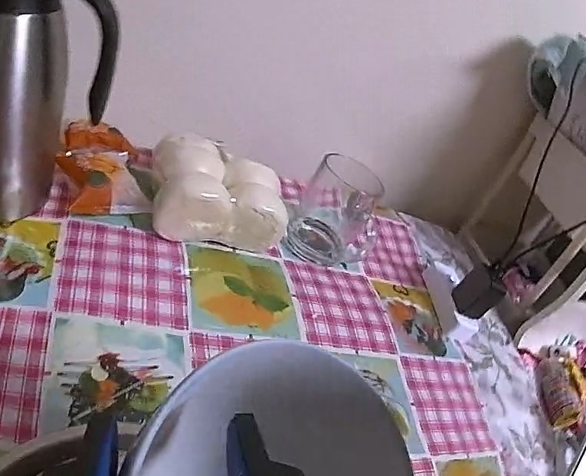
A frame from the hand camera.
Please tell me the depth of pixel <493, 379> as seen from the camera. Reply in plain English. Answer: From the lens, pixel <493, 379> is about 22.7 in away.
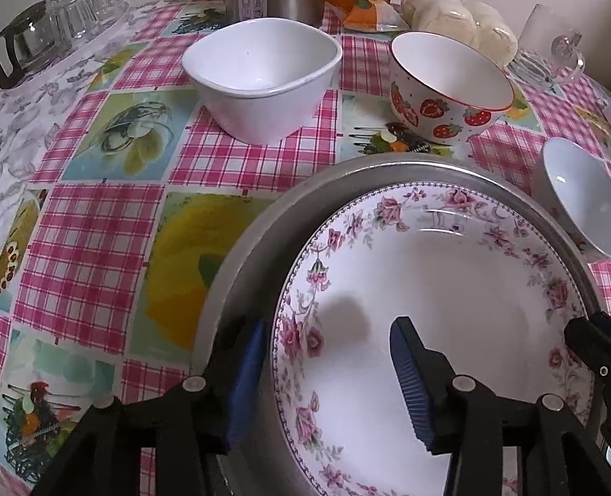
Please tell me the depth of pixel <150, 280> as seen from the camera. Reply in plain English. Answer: From the lens, pixel <150, 280> is about 7.2 in away.
